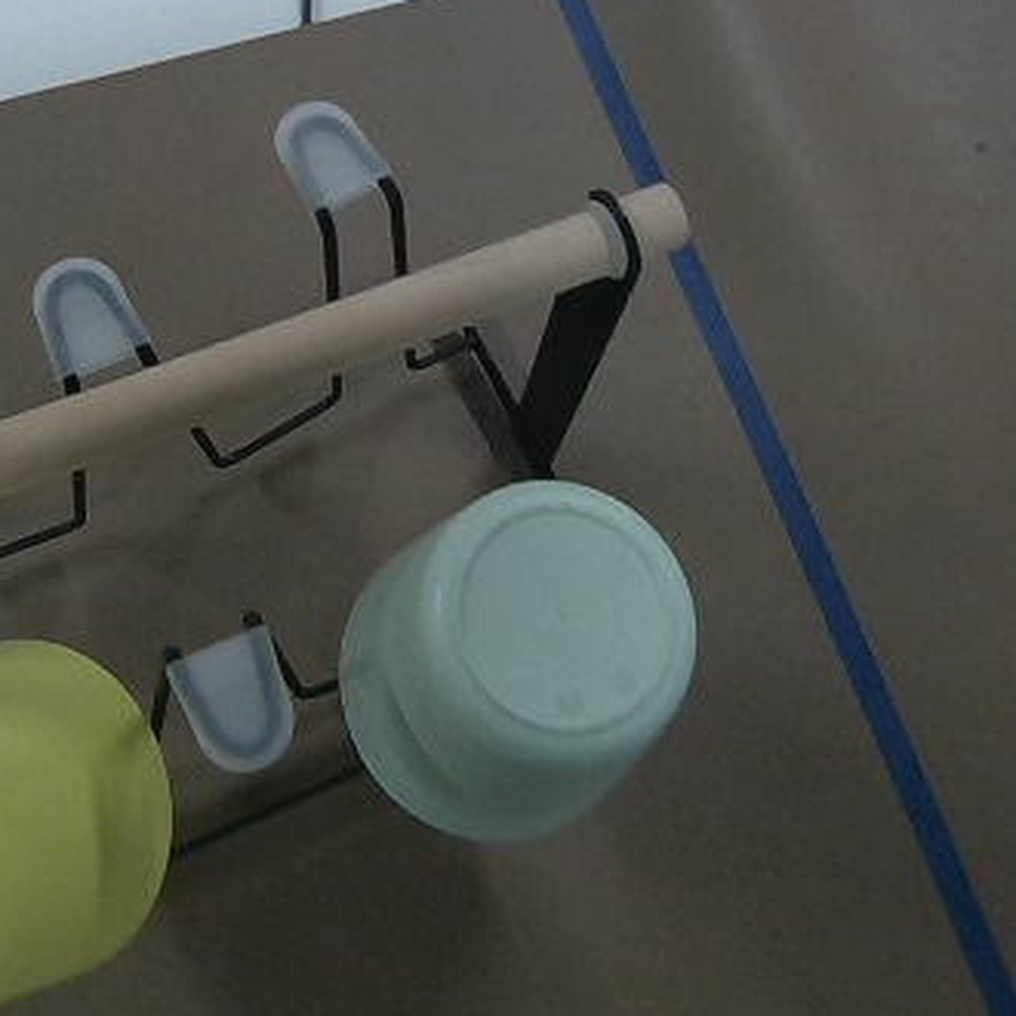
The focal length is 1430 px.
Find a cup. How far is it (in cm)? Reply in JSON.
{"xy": [518, 651], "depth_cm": 26.6}
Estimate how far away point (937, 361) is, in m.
0.463
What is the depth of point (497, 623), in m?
0.268
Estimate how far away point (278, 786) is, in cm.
40.8
